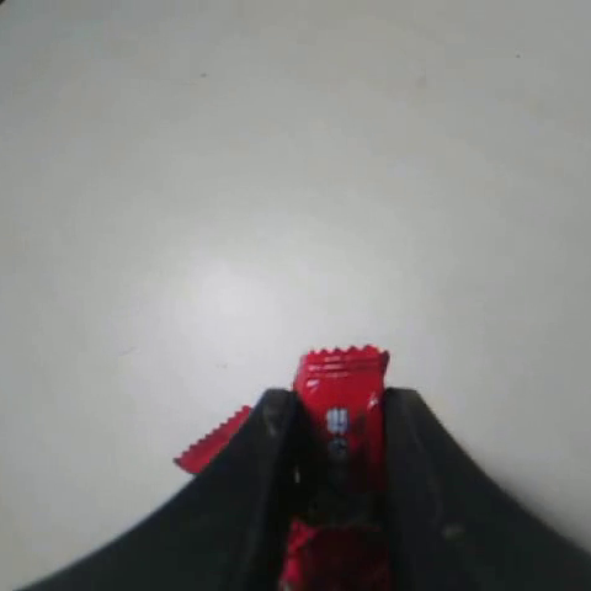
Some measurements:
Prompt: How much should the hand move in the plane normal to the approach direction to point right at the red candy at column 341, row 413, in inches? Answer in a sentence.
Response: 0.0 in left and 0.4 in up should do it.

